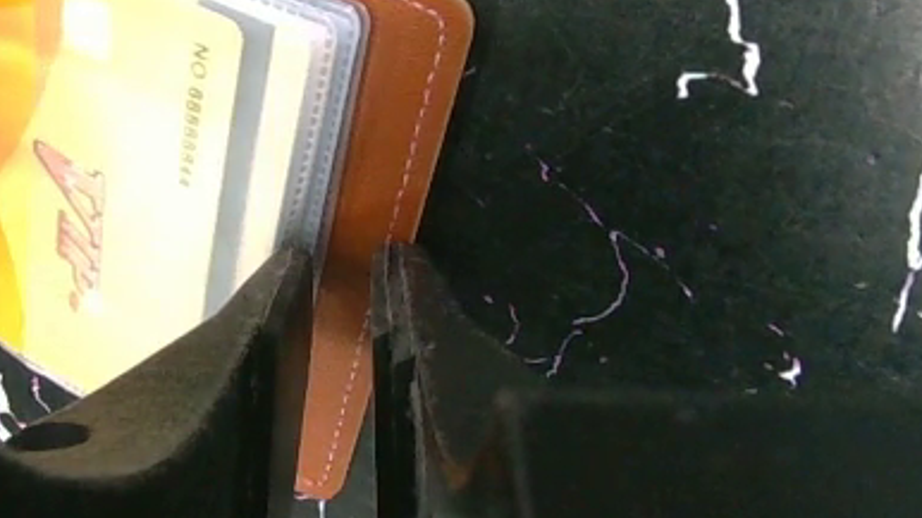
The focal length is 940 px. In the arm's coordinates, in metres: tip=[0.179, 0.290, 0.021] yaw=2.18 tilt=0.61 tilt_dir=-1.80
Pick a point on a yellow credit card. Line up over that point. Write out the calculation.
Yellow credit card: at (99, 68)
Going straight down, the gripper lands at: (348, 251)
Offset right in the picture ≈ -0.041 m
Offset up in the picture ≈ 0.027 m
Picture right, in the arm's axes = (cos(yaw), sin(yaw)) = (cos(2.18), sin(2.18)) = (-0.572, 0.820)
Picture up, in the arm's axes = (-sin(yaw), cos(yaw)) = (-0.820, -0.572)
Move = offset right · picture right + offset up · picture up = -0.041 · (-0.572, 0.820) + 0.027 · (-0.820, -0.572) = (0.001, -0.049) m
New position = tip + move = (0.179, 0.290) + (0.001, -0.049) = (0.180, 0.241) m
Length of the move = √(0.001² + (-0.049)²) = 0.049 m
Lined up already (within 0.02 m)? 0.049 ≥ 0.02, so no
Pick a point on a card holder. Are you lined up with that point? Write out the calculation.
Card holder: at (349, 48)
Going straight down, the gripper lands at: (348, 251)
Offset right in the picture ≈ 0.002 m
Offset up in the picture ≈ 0.035 m
Picture right, in the arm's axes = (cos(yaw), sin(yaw)) = (cos(2.18), sin(2.18)) = (-0.572, 0.820)
Picture up, in the arm's axes = (-sin(yaw), cos(yaw)) = (-0.820, -0.572)
Move = offset right · picture right + offset up · picture up = 0.002 · (-0.572, 0.820) + 0.035 · (-0.820, -0.572) = (-0.030, -0.018) m
New position = tip + move = (0.179, 0.290) + (-0.030, -0.018) = (0.149, 0.272) m
Length of the move = √((-0.030)² + (-0.018)²) = 0.035 m
Lined up (within 0.02 m)? 0.035 ≥ 0.02, so no
